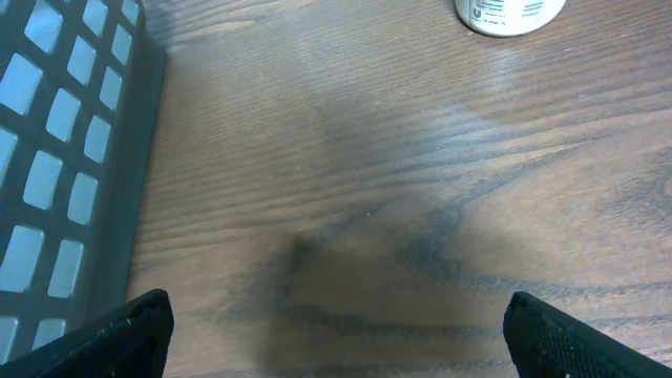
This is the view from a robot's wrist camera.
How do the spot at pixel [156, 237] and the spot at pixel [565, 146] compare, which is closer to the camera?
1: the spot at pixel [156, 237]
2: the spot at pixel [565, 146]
2: the spot at pixel [565, 146]
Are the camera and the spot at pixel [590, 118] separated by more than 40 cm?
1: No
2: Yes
1: No
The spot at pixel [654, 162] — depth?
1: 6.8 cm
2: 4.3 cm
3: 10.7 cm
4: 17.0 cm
4: 17.0 cm
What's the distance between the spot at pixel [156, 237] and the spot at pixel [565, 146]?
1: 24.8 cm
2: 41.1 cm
1: 24.8 cm
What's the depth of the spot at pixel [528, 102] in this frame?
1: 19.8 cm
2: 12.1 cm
1: 19.8 cm
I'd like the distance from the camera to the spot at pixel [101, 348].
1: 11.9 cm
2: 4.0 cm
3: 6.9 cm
3: 6.9 cm
